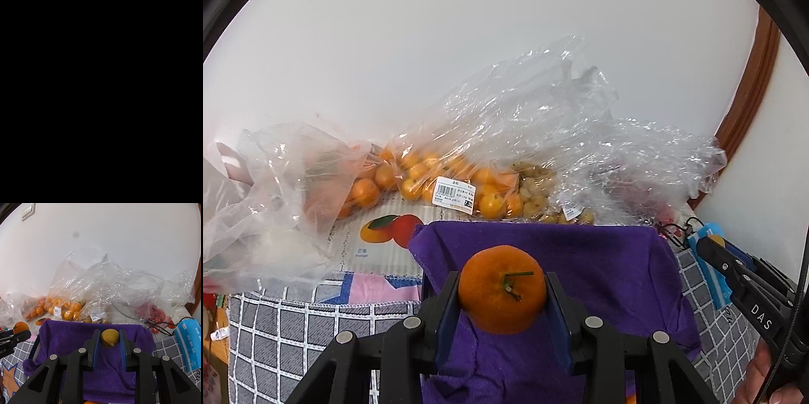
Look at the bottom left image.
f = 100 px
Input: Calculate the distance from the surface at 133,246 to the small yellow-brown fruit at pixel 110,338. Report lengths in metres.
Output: 0.314 metres
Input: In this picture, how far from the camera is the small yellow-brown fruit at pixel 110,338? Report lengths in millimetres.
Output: 102 millimetres
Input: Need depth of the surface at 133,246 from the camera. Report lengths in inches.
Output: 10.9 inches
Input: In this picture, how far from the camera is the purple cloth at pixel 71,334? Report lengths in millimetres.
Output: 285 millimetres
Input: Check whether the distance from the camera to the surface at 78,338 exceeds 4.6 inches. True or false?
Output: True
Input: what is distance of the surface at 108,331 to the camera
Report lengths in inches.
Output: 4.3 inches
